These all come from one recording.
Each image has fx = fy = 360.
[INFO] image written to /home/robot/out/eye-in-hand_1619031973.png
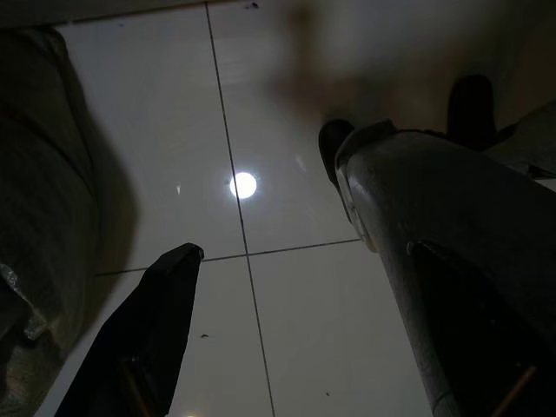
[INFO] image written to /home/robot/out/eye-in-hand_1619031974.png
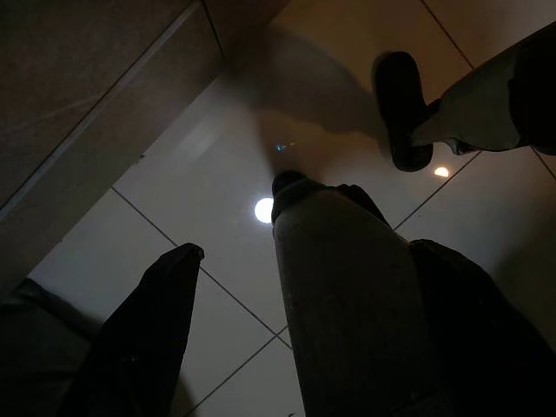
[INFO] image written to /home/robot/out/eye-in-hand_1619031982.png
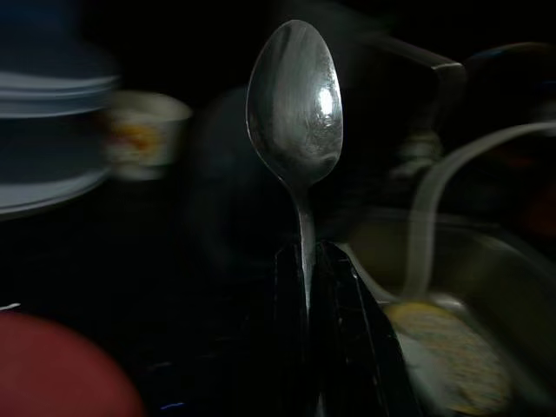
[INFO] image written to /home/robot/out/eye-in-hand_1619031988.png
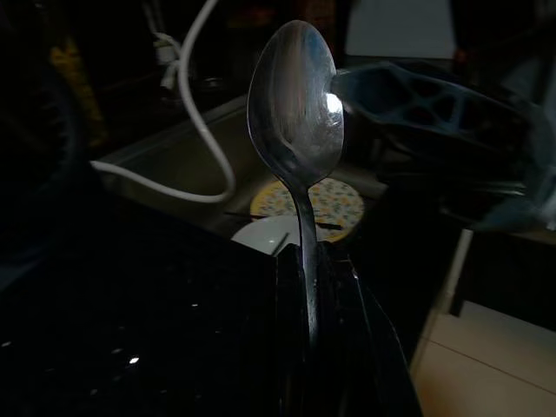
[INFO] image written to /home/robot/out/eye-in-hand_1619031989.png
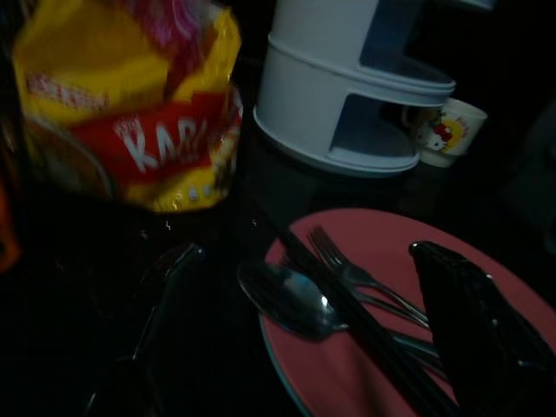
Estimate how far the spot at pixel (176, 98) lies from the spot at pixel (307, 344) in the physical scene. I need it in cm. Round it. 18 cm
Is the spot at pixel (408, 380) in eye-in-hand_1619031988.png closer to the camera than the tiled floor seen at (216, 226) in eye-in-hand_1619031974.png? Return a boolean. True
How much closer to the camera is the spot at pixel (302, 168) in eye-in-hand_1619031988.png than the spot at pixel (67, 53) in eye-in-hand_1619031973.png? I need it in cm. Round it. 40 cm
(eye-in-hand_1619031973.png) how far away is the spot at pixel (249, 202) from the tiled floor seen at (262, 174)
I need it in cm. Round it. 5 cm
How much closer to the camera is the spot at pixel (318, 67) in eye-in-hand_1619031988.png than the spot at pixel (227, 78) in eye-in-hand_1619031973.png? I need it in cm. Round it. 43 cm
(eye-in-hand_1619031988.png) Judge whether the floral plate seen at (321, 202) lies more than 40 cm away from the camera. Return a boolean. True
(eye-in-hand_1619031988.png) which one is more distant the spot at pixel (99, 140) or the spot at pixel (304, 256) The spot at pixel (99, 140)
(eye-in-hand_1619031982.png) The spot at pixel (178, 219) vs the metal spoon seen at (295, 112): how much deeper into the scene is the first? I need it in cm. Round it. 26 cm
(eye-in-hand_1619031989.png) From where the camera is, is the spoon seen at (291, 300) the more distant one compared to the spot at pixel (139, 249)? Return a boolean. False
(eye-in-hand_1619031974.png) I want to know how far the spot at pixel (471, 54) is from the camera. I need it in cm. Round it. 56 cm
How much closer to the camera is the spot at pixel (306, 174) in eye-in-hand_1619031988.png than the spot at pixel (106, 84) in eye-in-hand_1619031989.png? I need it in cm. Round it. 11 cm
